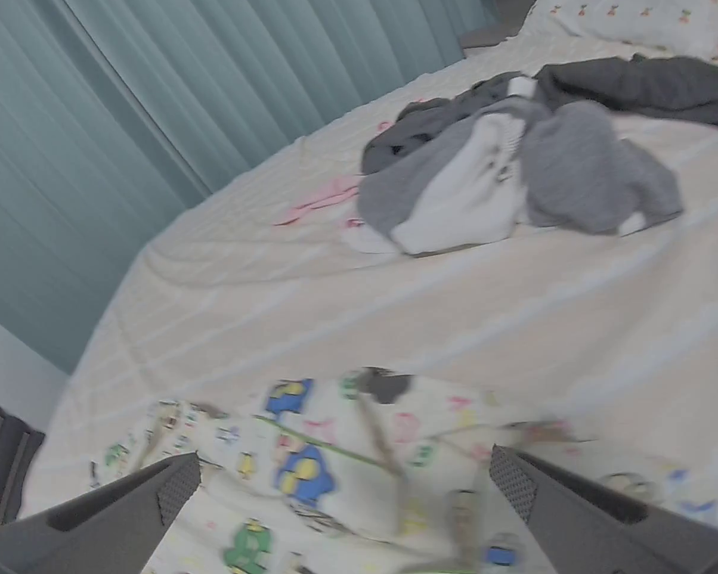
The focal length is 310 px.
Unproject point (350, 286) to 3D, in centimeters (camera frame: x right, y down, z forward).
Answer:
(-0.8, -0.1, 32.0)

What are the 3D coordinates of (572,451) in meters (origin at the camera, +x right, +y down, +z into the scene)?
(0.123, 0.091, 0.142)

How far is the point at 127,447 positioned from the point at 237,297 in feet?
0.785

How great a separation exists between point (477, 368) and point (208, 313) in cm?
38.2

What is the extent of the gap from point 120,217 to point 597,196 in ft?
5.309

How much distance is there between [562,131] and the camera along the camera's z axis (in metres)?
0.225

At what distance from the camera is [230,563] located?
163mm

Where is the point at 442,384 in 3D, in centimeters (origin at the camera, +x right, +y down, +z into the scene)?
(5.9, 6.7, 20.7)

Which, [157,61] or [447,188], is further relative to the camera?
[157,61]

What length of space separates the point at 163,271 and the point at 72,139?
0.936 metres

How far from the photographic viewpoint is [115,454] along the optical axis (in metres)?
0.300

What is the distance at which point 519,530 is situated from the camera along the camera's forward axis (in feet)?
0.418

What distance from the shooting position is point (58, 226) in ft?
3.523

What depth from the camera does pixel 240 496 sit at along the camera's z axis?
20.4 centimetres

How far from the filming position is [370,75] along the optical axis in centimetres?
114.8

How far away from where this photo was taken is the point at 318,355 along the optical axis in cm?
27.9

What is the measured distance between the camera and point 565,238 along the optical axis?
0.801 feet

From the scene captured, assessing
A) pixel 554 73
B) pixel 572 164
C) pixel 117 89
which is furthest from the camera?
pixel 117 89

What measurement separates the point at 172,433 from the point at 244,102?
4.052 ft

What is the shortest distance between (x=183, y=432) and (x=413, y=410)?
0.223 meters

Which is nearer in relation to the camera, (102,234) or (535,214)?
(535,214)

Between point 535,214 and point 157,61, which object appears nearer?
point 535,214

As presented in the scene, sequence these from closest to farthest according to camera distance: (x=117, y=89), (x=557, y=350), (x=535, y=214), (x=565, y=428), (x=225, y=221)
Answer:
(x=565, y=428), (x=557, y=350), (x=535, y=214), (x=225, y=221), (x=117, y=89)
